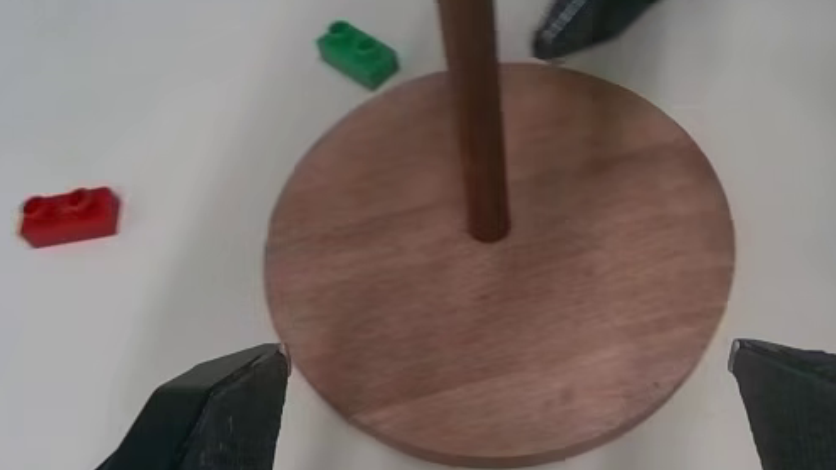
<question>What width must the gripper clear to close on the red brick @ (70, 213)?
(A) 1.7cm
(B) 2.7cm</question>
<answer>(A)</answer>
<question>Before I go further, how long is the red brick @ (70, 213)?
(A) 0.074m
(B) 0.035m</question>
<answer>(B)</answer>
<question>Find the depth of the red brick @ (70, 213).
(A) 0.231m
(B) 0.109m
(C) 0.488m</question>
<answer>(A)</answer>
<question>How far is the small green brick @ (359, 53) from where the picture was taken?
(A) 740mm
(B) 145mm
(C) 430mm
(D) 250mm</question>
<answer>(D)</answer>
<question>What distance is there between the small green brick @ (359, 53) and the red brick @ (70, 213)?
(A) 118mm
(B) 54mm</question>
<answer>(A)</answer>
